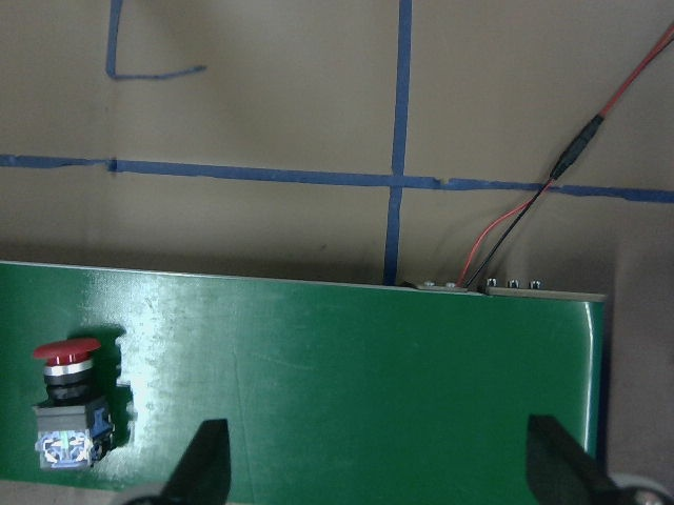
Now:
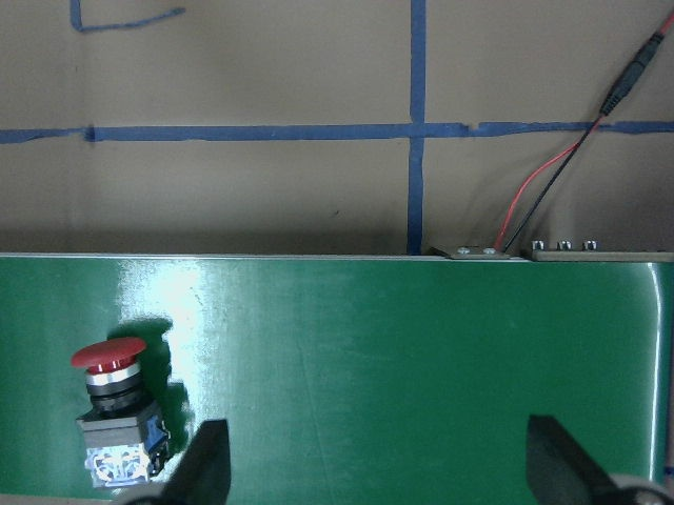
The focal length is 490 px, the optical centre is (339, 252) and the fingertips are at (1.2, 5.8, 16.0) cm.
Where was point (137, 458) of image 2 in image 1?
[82, 443]
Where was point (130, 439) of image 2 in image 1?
[77, 425]
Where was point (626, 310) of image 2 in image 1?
[564, 340]
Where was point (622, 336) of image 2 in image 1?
[561, 361]
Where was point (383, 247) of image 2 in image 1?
[362, 279]
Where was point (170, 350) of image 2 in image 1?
[121, 354]
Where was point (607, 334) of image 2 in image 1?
[547, 359]
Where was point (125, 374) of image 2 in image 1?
[79, 367]
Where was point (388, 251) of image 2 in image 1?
[363, 282]
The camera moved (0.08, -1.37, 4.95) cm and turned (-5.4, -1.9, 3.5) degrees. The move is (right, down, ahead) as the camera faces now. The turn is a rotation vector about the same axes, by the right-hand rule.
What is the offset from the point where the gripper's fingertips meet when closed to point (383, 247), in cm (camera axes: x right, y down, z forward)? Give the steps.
Match in image 1: (362, 279)
Lens distortion: small
With the camera's turn undone = (362, 279) rotated by (5.4, 1.9, -3.5) degrees = (378, 231)
Disparity in y = 231 - 247 = -16 px
Pixels from centre = 231 - 252 = -21 px
Depth = (focal length * move down - pixels from centre * move ahead) / disparity = (490 * (-1.37) - (-21) * 4.95) / (-16) = (-671.3 - (-103.95)) / (-16) = -567.35 / (-16) = 35.5 cm
Right of the camera = (x - centre x) * depth / focal length = (383 - 339) * 35.5 / 490 = 3.2 cm
Down from the camera = (y - centre y) * depth / focal length = (247 - 252) * 35.5 / 490 = -0.4 cm
From the fingertips = (right, down, depth) - fingertips = (3.2, -0.4, 35.5) - (1.2, 5.8, 16.0) = (2.0, -6.2, 19.5) cm
Is that point where the fingertips would close? no
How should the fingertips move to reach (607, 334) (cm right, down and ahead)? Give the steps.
Match in image 1: (547, 359)
Lens distortion: small
With the camera's turn undone = (547, 359) rotated by (5.4, 1.9, -3.5) degrees = (568, 299)
Disparity in x = 568 - 607 = -39 px
Pixels from centre = 568 - 339 = 229 px
Depth = (focal length * move right - pixels from centre * move ahead) / disparity = (490 * 0.08 - 229 * 4.95) / (-39) = (39.2 - 1133.55) / (-39) = -1094.35 / (-39) = 28.1 cm
Right of the camera = (x - centre x) * depth / focal length = (607 - 339) * 28.1 / 490 = 15.4 cm
Down from the camera = (y - centre y) * depth / focal length = (334 - 252) * 28.1 / 490 = 4.7 cm
From the fingertips = (right, down, depth) - fingertips = (15.4, 4.7, 28.1) - (1.2, 5.8, 16.0) = (14.2, -1.1, 12.1) cm
Is that point where the fingertips would close? no
